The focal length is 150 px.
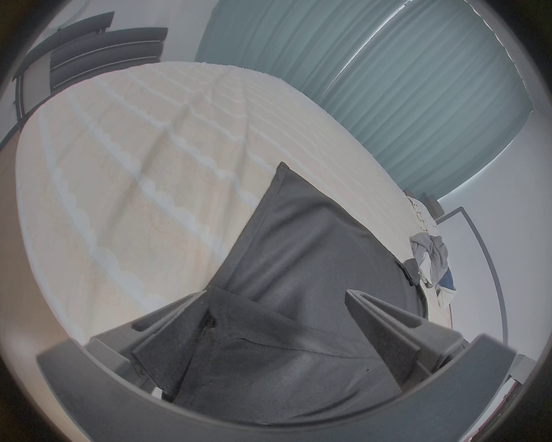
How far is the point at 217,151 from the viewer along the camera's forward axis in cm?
19.1

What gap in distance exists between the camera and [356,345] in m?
0.151

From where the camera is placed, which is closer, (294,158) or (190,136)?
(190,136)

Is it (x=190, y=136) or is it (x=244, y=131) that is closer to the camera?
(x=190, y=136)

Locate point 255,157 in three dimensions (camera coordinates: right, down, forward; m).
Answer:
(-0.032, -0.100, 0.225)

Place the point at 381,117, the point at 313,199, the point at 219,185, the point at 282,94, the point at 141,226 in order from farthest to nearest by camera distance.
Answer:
the point at 381,117 → the point at 282,94 → the point at 313,199 → the point at 219,185 → the point at 141,226

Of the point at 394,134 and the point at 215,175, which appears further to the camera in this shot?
the point at 394,134

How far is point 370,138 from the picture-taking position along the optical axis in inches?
45.28

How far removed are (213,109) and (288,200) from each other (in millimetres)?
240

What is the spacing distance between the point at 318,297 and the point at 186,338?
0.138 metres

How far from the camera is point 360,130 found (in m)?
1.143

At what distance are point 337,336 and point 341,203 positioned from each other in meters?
0.241

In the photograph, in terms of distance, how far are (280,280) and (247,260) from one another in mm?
39

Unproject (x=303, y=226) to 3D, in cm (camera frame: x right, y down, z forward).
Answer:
(3.6, 0.7, 19.4)

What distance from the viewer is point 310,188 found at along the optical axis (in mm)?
243

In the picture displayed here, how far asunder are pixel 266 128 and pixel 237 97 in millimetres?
140

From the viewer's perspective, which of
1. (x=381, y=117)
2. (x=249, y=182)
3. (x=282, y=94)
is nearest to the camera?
(x=249, y=182)

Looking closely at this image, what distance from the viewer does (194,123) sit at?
19.4cm

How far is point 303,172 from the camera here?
0.904ft

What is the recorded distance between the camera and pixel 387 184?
756mm

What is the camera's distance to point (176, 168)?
0.147 m

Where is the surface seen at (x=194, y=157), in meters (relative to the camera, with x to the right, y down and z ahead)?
(-0.104, -0.081, 0.167)

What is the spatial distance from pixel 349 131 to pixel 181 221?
5.161 ft
